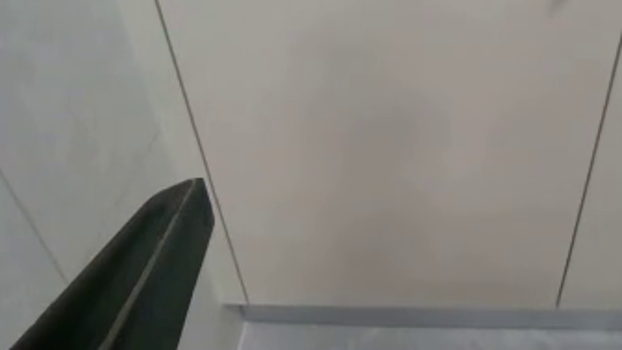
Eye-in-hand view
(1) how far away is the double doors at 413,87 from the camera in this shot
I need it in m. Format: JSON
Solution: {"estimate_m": 0.486}
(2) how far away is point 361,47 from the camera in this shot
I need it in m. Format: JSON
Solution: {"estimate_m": 0.471}
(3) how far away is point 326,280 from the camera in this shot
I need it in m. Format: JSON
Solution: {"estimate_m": 0.635}
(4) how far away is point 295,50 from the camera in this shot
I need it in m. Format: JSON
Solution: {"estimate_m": 0.480}
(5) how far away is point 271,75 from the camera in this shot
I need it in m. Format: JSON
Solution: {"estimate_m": 0.497}
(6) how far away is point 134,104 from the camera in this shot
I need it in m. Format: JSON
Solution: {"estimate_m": 0.525}
